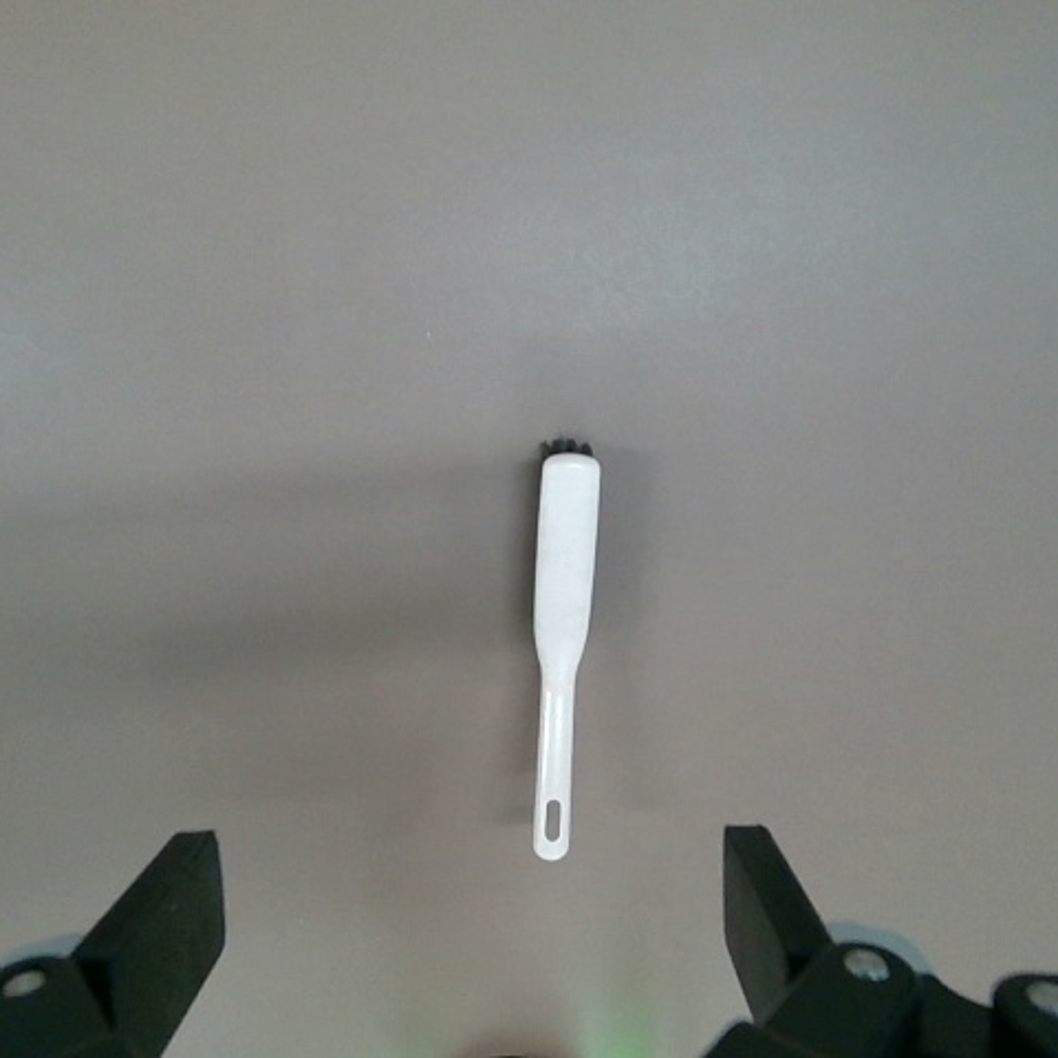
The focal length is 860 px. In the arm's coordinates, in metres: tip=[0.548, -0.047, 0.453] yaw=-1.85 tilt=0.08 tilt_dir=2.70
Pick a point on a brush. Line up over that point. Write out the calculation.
Brush: pixel (565, 640)
Going straight down, the gripper lands at: (516, 491)
Offset right in the picture ≈ 0.033 m
Offset up in the picture ≈ -0.098 m
Picture right, in the arm's axes = (cos(yaw), sin(yaw)) = (cos(-1.85), sin(-1.85)) = (-0.276, -0.961)
Picture up, in the arm's axes = (-sin(yaw), cos(yaw)) = (0.961, -0.276)
Move = offset right * picture right + offset up * picture up = 0.033 * (-0.276, -0.961) + (-0.098) * (0.961, -0.276) = (-0.103, -0.005) m
New position = tip + move = (0.548, -0.047) + (-0.103, -0.005) = (0.445, -0.052) m
Distance to move = sqrt((-0.103)^2 + (-0.005)^2) = 0.103 m
Lined up already (within 0.02 m)? 0.103 >= 0.02, so no
